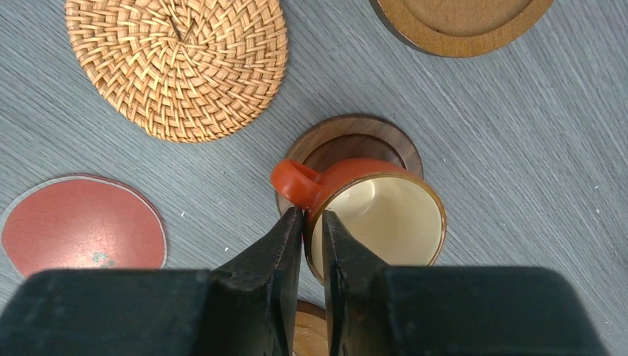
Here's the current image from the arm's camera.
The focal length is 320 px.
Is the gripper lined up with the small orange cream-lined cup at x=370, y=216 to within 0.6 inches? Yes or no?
no
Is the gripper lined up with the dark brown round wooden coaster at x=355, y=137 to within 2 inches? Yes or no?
yes
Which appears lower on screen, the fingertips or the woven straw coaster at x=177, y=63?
the fingertips
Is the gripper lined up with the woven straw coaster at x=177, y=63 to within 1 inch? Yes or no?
no
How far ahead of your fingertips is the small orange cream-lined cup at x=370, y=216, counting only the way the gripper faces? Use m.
0.011 meters
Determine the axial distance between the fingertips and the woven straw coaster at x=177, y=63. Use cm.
5.7 centimeters
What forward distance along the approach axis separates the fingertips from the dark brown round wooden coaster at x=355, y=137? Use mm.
49 millimeters
